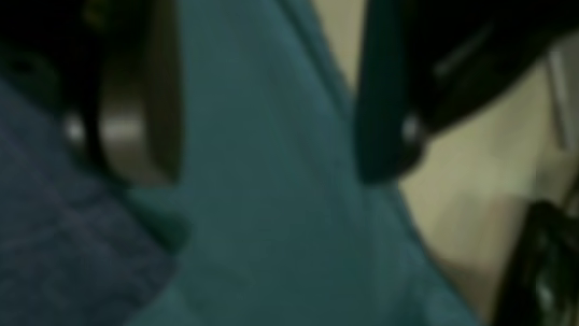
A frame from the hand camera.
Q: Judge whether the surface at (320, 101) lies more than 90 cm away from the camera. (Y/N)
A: N
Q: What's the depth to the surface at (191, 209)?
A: 30.2 cm
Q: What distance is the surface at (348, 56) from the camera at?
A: 38.2 cm
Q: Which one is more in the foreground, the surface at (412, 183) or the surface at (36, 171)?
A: the surface at (36, 171)
